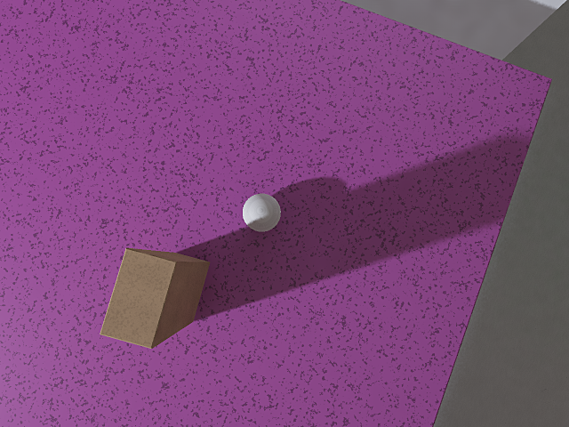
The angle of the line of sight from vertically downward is 6°.
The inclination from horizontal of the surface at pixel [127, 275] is 0°.
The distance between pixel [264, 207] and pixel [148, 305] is 16.5 centimetres.
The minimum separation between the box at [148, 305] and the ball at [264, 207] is 5.6 centimetres.
